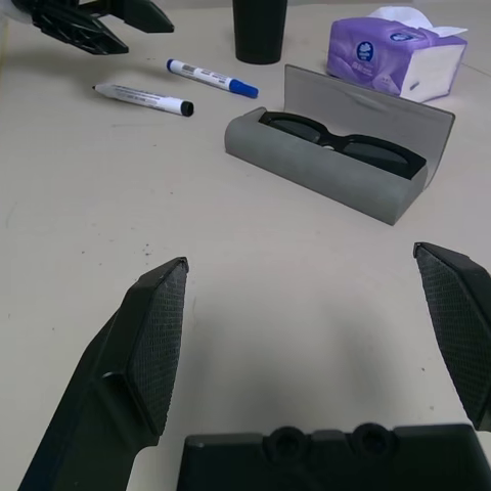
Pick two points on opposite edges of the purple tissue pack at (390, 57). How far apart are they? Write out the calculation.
Real size ≈ 14.5 cm
Endpoints: (330, 42), (455, 73)
Apparent size = sqrt((455 - 330)^2 + (73 - 42)^2) = 129 px
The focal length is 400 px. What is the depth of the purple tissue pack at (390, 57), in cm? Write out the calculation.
Distance from the camera = focal length * real size / apparent size = 400 * 14.5 / 129 = 45.0 cm
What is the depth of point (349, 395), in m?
0.17
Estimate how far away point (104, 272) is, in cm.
22.2
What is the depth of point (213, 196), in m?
0.29
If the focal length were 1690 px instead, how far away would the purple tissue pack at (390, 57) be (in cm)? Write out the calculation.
Distance from the camera = focal length * real size / apparent size = 1690 * 14.5 / 129 = 190.0 cm
